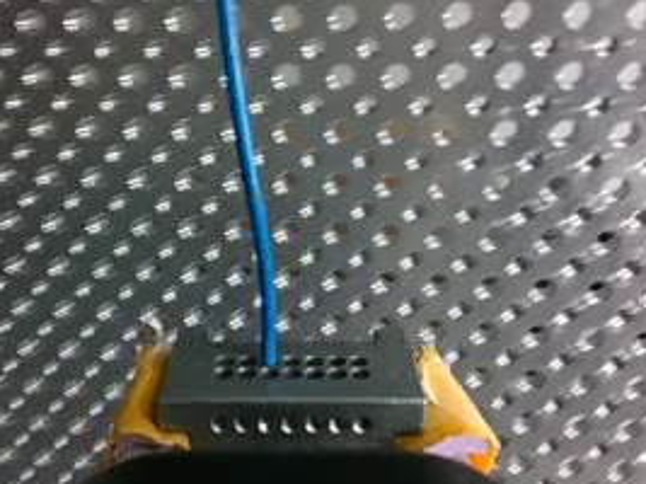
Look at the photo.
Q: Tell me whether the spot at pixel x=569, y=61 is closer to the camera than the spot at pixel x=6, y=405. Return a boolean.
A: True
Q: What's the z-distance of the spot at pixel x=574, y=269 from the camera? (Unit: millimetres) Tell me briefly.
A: The depth is 285 millimeters.
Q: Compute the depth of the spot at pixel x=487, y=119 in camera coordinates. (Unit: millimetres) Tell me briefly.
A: Maybe 270 millimeters.
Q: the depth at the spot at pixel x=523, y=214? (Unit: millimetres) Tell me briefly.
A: 280 millimeters.
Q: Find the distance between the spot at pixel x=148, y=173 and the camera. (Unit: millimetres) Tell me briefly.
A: Depth: 293 millimeters.
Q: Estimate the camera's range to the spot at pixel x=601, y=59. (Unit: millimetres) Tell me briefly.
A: The spot at pixel x=601, y=59 sits about 259 millimeters away.
